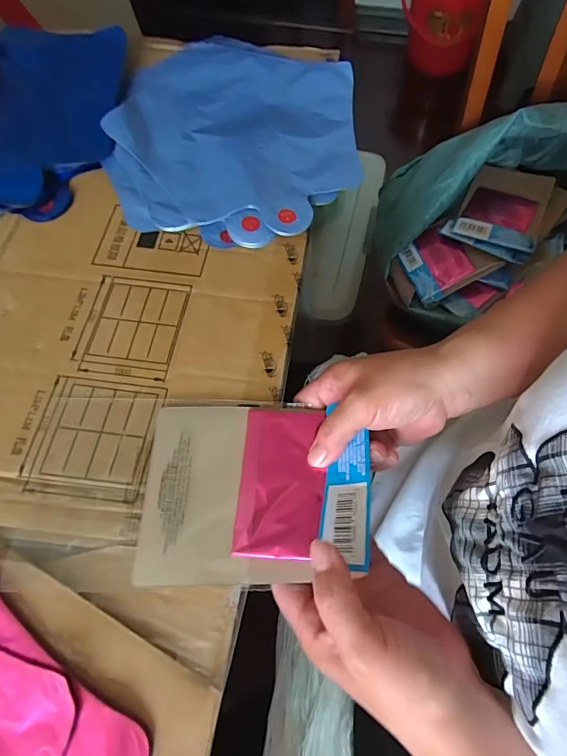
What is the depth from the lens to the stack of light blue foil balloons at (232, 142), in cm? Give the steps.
Edge pixels: (102, 165), (361, 165)
Real size across the line of sight ≈ 24.3 cm
Apparent size = 361 - 102 = 259 px
Focal length ≈ 440 px
Distance from the camera = focal length * real size / apparent size = 440 * 24.3 / 259 = 41.3 cm
